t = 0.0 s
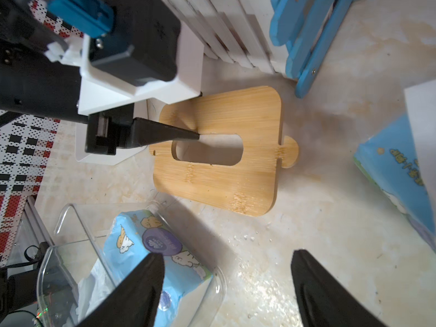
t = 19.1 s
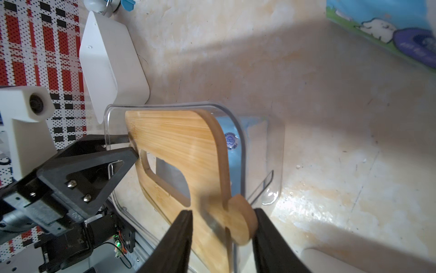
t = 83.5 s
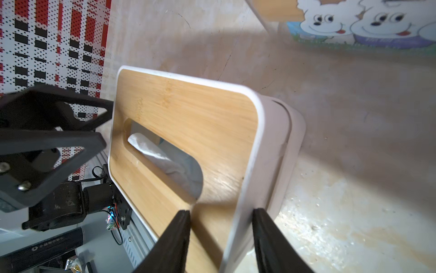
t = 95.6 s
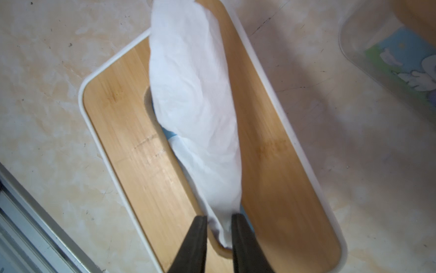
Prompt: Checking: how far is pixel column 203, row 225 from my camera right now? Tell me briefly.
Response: Around 89 millimetres.

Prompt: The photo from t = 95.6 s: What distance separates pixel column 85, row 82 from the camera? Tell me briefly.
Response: Depth: 112 millimetres.

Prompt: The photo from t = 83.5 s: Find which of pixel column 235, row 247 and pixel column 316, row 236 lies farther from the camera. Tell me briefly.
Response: Probably pixel column 316, row 236.

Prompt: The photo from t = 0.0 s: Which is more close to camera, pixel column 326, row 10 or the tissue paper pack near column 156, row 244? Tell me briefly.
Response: Pixel column 326, row 10.

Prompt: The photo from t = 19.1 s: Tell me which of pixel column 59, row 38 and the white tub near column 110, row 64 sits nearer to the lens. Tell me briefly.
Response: I'd say the white tub near column 110, row 64.

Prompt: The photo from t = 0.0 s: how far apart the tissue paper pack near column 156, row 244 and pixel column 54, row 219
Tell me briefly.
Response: Somewhere around 439 millimetres.

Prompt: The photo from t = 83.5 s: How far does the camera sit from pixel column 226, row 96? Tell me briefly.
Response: 87 millimetres or so.

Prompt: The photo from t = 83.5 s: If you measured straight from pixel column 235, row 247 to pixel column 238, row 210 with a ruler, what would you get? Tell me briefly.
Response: roughly 25 millimetres

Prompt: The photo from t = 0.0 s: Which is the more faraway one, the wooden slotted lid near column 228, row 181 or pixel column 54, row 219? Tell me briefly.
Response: Pixel column 54, row 219, by depth.

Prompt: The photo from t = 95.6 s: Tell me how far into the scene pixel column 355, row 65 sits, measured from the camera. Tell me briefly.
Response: About 146 millimetres.

